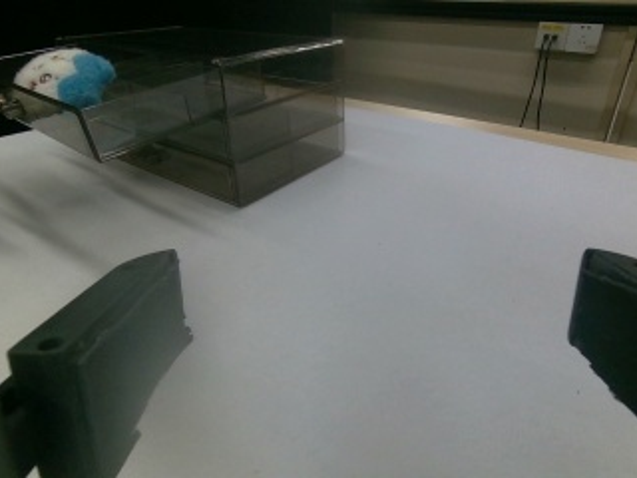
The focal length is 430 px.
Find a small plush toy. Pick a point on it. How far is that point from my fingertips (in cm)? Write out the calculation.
Where the fingertips would meet: at (371, 264), depth ≈ 11.2 cm
Small plush toy: at (66, 74), depth ≈ 29.3 cm
Ahead = object depth - fingertip depth = 29.3 - 11.2 = 18.1 cm
Right of the fingertips ≈ -19.4 cm
Down from the fingertips ≈ -11.8 cm
Straight-line distance = sqrt(ahead^2 + right^2 + down^2) = sqrt(18.1^2 + (-19.4)^2 + (-11.8)^2) = 29.0 cm
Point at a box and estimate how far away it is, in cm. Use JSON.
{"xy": [219, 112], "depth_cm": 28.8}
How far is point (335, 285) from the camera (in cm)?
24.4
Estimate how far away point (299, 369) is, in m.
0.193
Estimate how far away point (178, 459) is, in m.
0.159
